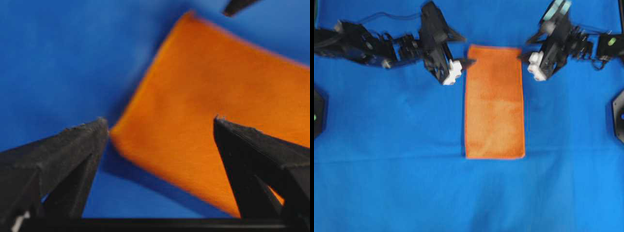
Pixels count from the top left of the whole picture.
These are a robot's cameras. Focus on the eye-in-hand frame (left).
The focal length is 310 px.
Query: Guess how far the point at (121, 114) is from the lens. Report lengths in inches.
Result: ~10 inches.
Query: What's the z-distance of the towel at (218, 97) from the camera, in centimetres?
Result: ~26 centimetres.
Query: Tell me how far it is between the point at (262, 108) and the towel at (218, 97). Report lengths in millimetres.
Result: ~36 millimetres.
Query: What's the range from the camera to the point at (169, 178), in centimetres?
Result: ~22 centimetres.
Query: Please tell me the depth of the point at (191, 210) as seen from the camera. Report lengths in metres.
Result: ~0.22 metres.
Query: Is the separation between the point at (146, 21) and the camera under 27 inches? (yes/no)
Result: Yes.
